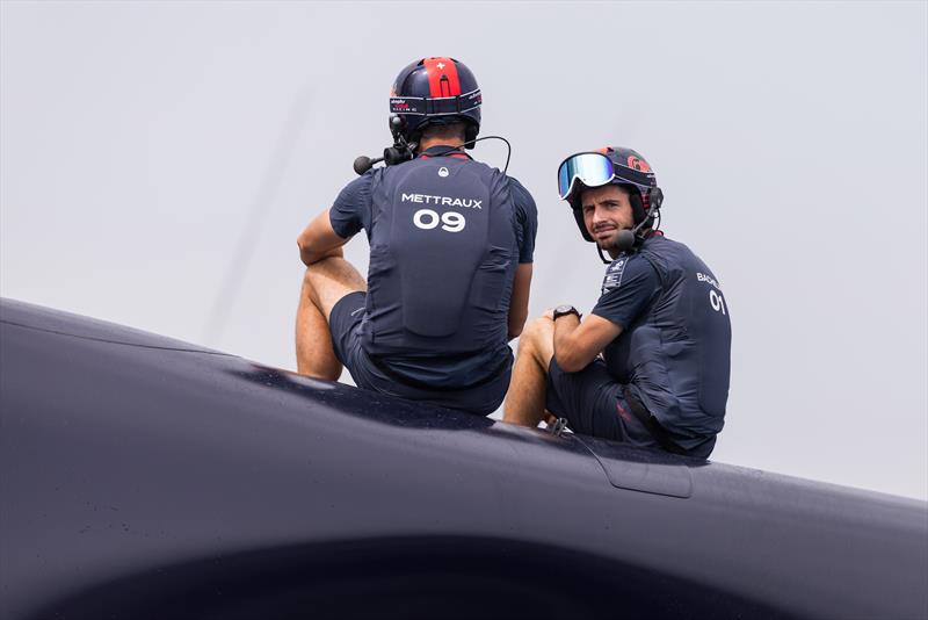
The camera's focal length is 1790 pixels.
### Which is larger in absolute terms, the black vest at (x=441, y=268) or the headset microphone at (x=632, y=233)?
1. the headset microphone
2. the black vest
2.

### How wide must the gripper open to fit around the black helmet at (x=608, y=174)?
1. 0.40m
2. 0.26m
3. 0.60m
2.

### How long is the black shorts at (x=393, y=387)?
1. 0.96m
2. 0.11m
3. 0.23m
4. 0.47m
4.

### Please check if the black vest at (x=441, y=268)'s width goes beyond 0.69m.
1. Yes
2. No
2.

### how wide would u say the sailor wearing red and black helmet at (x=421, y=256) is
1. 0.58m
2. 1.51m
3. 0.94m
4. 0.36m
1.

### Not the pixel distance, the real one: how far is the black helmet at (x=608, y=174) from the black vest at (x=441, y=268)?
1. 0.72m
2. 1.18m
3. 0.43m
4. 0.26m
1.

